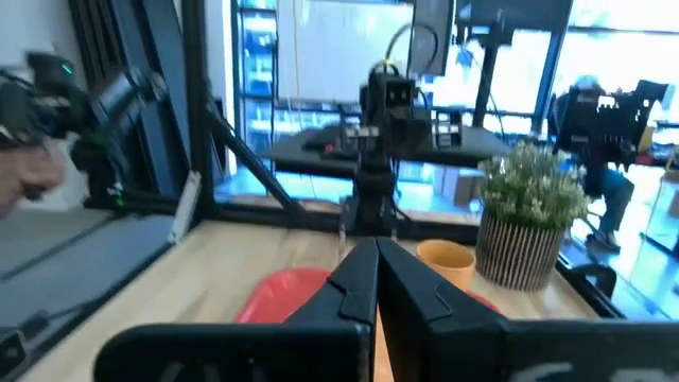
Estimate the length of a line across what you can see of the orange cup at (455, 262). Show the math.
Real size ≈ 8.0 cm
Endpoints: (424, 241), (473, 275)
Size in the image = √((473 − 424)² + (275 − 241)²) = 60 px
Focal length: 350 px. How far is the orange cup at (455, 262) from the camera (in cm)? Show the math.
Depth = focal length × real size ÷ size in the image = 350 × 8.0 ÷ 60 = 46.7 cm
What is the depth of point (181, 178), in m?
2.93
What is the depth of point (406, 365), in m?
0.07
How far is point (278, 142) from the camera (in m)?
1.18
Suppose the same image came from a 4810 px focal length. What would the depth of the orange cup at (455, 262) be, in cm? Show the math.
Depth = focal length × real size ÷ size in the image = 4810 × 8.0 ÷ 60 = 641.3 cm
